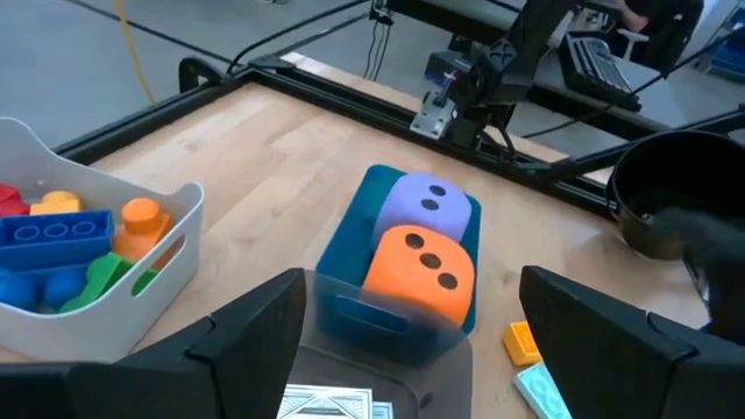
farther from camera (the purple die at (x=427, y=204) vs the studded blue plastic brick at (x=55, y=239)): The purple die.
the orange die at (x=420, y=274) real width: 8 centimetres.
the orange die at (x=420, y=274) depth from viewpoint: 28 centimetres.
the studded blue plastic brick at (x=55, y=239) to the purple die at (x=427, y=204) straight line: 29 centimetres.
